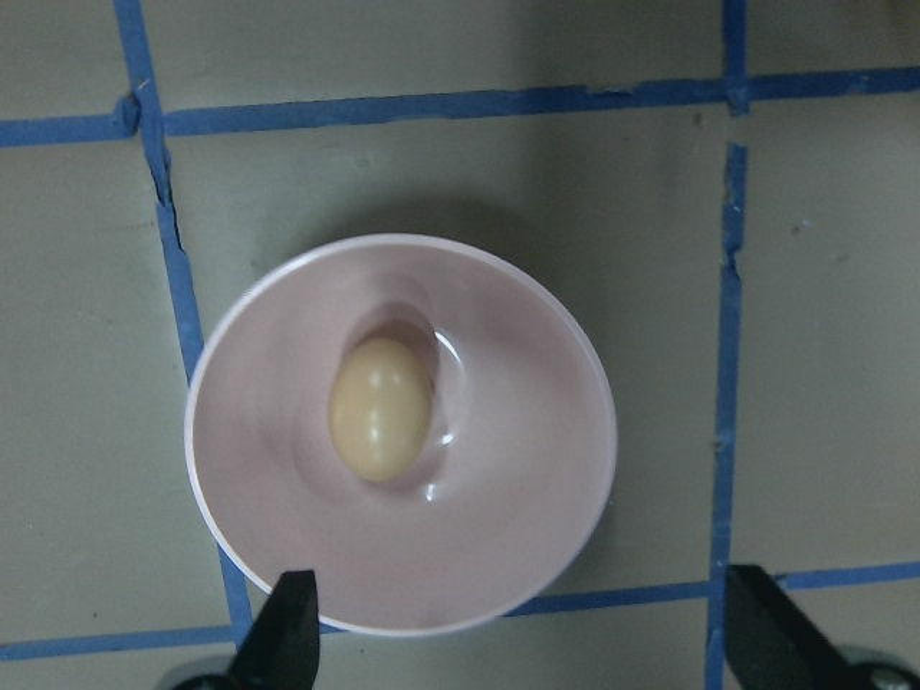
Q1. The egg — depth? Answer in a sentence.
A1. The estimated depth of the egg from the camera is 25.9 centimetres.

Q2. Are you pointing at the egg closely enough that the miss is under 3 centimetres?
A2. no

